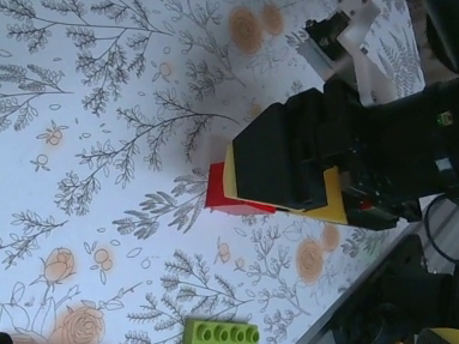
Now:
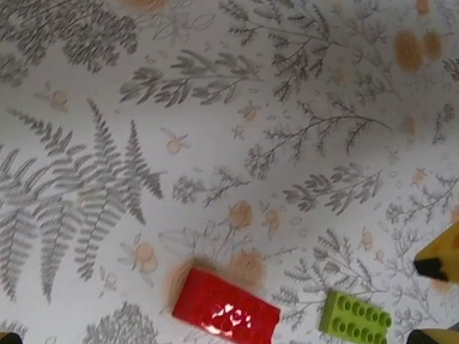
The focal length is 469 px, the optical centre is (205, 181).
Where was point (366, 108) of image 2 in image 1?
[204, 102]
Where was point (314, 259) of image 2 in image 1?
[163, 290]
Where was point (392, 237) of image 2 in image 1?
[251, 240]
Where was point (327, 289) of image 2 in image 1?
[184, 319]
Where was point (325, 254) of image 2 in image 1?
[176, 281]
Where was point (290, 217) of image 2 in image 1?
[126, 250]
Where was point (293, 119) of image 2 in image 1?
[114, 132]
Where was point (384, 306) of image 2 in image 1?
[251, 317]
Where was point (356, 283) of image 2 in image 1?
[217, 302]
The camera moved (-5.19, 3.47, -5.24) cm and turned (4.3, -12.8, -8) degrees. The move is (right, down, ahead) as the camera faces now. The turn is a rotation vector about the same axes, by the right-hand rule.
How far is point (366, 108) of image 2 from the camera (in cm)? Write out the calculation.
Match in image 1: (204, 102)
Lens distortion: small
Corrected for the turn = (204, 102) rotated by (-4.3, 12.8, 8) degrees = (319, 144)
Parallax in x = 319 - 366 = -47 px
Pixels from centre = 319 - 205 = 114 px
Depth = (focal length × move right - pixels from centre × move ahead) / parallax = (469 × (-5.19) - 114 × (-5.24)) / (-47) = (-2434.11 - (-597.36)) / (-47) = -1836.75 / (-47) = 39.1 cm
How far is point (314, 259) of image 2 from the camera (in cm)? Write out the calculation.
Match in image 1: (163, 290)
Lens distortion: small
Corrected for the turn = (163, 290) rotated by (-4.3, 12.8, 8) degrees = (250, 328)
Parallax in y = 328 - 259 = 69 px
Pixels from centre = 328 - 181 = 147 px
Depth = (focal length × move down - pixels from centre × move ahead) / parallax = (469 × 3.47 - 147 × (-5.24)) / 69 = (1627.43 - (-770.28)) / 69 = 2397.71 / 69 = 34.7 cm
